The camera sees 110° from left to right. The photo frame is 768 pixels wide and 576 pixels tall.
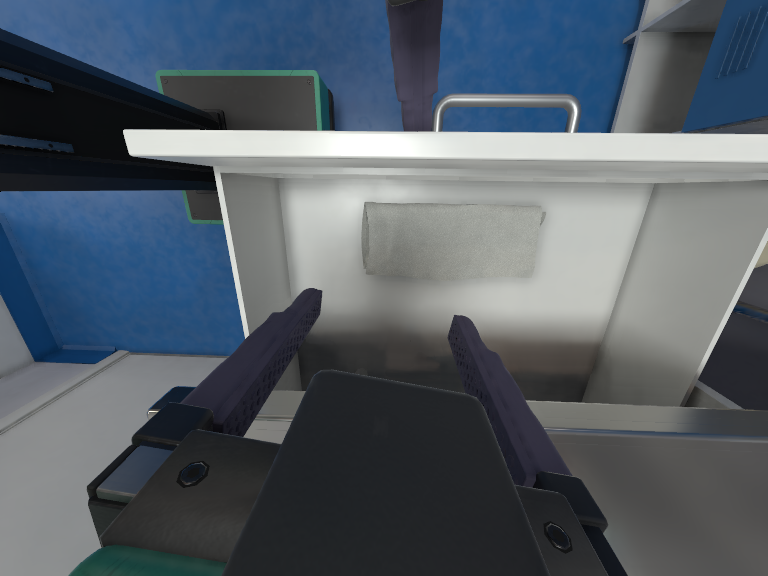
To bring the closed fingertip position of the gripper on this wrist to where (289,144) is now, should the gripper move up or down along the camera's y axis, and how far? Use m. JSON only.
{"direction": "up", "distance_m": 0.120}

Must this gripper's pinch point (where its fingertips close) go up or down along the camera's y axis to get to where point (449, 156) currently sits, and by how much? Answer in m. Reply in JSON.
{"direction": "up", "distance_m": 0.110}

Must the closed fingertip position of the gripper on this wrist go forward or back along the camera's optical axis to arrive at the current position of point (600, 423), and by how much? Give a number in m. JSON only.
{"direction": "forward", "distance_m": 0.060}

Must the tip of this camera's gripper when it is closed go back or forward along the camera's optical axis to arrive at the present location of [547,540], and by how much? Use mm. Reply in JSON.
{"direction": "back", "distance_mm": 119}

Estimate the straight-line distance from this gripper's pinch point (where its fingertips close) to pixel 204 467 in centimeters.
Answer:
12.4

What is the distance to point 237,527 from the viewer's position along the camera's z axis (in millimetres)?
43

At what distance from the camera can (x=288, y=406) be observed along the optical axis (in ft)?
0.79

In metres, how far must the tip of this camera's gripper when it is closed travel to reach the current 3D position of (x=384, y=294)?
0.29

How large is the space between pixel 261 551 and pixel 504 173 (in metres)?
0.30

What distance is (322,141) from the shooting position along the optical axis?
0.19 m

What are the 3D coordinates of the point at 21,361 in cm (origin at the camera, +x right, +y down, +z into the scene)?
(-159.3, 32.3, 118.8)

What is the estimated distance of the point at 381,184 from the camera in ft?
1.32

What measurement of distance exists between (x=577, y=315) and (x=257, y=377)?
52.6 centimetres

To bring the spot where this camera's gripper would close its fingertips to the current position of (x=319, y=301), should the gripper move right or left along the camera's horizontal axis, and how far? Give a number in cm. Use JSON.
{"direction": "left", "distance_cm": 3.9}

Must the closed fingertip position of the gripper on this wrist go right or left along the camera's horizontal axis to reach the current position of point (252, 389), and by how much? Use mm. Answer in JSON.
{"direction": "left", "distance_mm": 43}

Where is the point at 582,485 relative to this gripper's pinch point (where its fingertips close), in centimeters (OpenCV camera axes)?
(5.0, 3.5, -9.8)

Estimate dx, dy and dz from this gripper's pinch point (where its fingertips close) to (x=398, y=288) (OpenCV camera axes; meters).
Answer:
(0.023, -0.015, 0.289)

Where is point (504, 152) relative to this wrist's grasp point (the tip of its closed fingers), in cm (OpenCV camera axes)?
(8.4, -11.2, 2.3)

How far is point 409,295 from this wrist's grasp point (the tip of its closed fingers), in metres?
0.30

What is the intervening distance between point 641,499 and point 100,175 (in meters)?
0.81
